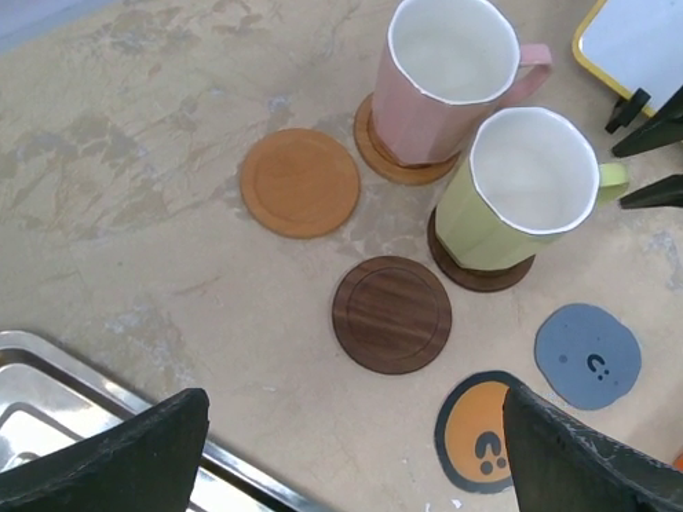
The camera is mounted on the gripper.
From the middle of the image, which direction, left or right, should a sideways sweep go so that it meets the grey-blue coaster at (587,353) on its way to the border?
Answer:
right
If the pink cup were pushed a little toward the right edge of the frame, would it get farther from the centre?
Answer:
yes
